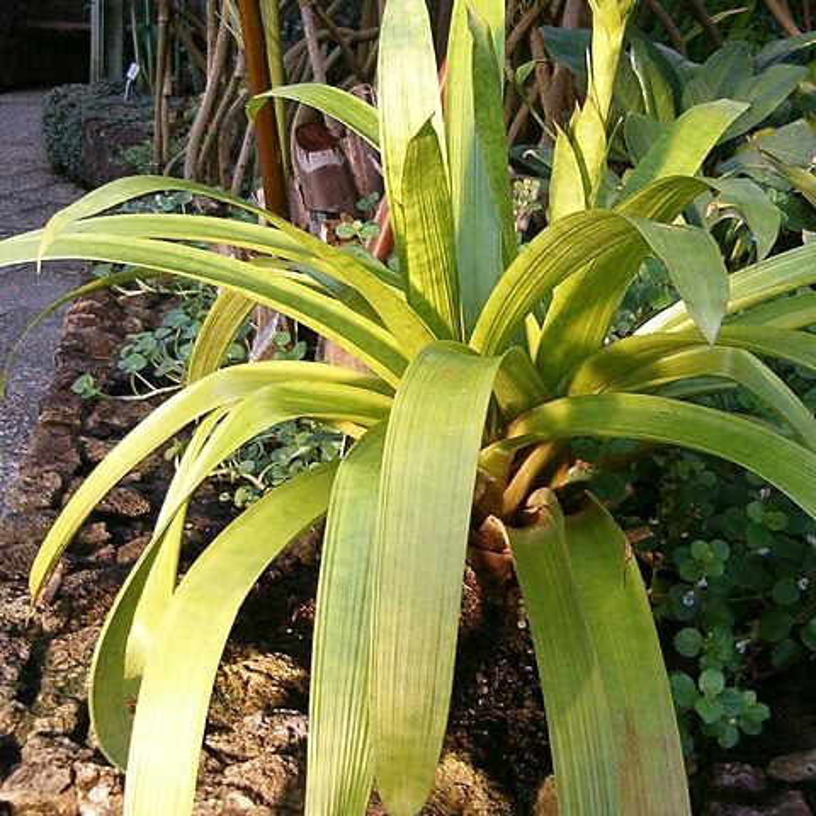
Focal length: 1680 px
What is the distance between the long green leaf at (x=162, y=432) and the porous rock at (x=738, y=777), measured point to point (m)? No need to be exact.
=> Approximately 0.69 m
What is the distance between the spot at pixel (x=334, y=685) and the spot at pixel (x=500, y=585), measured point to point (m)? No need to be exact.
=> Approximately 0.42 m
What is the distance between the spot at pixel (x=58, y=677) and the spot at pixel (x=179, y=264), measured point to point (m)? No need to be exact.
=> Approximately 0.50 m
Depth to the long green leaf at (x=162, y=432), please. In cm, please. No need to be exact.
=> Approximately 171 cm
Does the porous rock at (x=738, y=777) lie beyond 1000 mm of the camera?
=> Yes
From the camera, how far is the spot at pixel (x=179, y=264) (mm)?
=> Approximately 1732 mm
